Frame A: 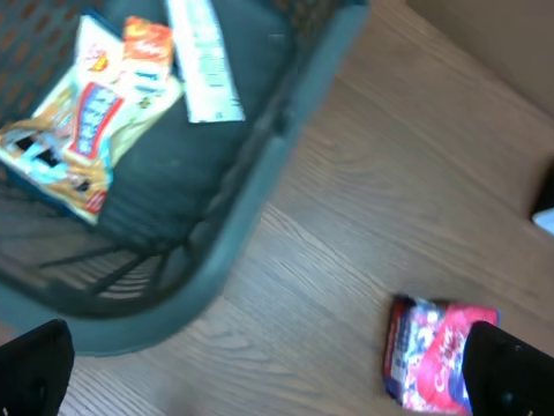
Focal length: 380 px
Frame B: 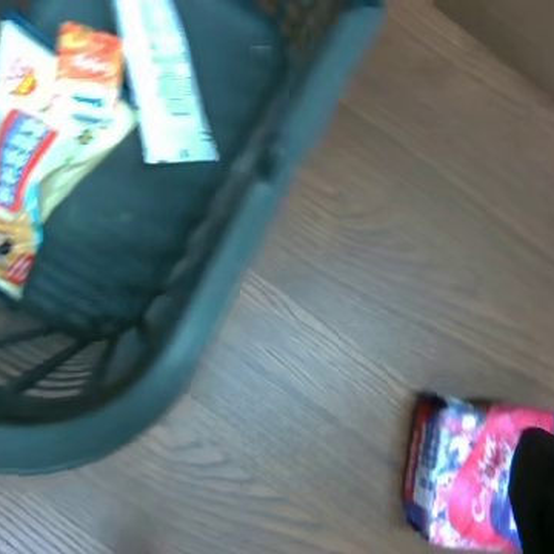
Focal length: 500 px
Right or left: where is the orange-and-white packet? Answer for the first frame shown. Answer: left
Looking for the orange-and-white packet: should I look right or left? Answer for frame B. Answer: left
